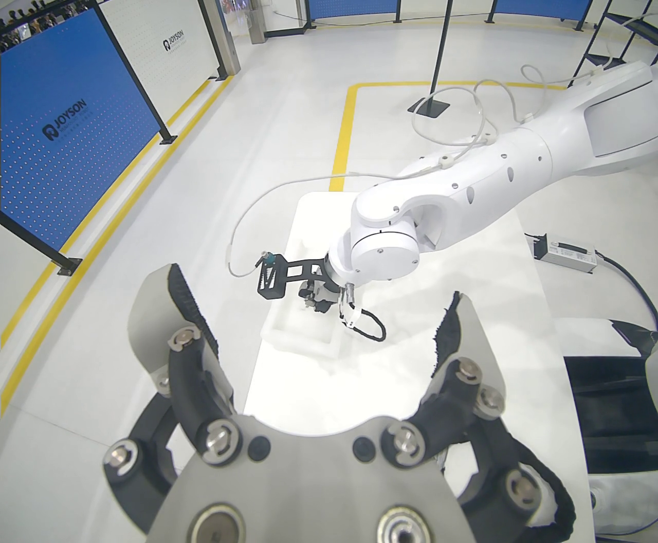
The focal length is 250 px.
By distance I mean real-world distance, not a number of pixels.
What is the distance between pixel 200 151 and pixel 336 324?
7.773 ft

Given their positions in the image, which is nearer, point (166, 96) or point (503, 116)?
point (503, 116)

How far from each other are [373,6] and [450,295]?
210.96 inches

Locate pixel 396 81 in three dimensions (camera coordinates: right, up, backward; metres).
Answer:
(0.862, 2.046, -2.500)

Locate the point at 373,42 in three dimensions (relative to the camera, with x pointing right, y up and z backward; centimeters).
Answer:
(81.3, 323.5, -323.4)

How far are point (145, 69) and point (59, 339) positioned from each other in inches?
90.03

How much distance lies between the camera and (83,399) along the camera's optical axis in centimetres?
112.0

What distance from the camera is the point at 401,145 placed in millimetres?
1880

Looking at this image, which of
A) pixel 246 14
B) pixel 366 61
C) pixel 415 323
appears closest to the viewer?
pixel 415 323

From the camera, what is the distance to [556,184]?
150.7 centimetres

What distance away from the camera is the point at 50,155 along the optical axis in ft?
4.64

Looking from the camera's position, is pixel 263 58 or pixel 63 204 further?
pixel 263 58

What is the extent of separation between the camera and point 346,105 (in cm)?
233.9

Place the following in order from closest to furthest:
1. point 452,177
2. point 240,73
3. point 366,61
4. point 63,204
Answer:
point 452,177, point 63,204, point 366,61, point 240,73

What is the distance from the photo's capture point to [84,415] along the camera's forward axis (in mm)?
1077

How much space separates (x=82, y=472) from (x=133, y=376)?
435mm

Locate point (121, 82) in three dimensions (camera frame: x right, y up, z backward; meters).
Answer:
(-1.541, 1.538, -1.802)

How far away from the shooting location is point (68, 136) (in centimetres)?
149.4

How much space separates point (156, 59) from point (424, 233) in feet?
10.09

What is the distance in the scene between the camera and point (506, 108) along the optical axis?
201.8cm

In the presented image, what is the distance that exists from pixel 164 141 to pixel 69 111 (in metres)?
0.94

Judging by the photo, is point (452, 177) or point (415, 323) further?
point (415, 323)

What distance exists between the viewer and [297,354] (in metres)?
0.51
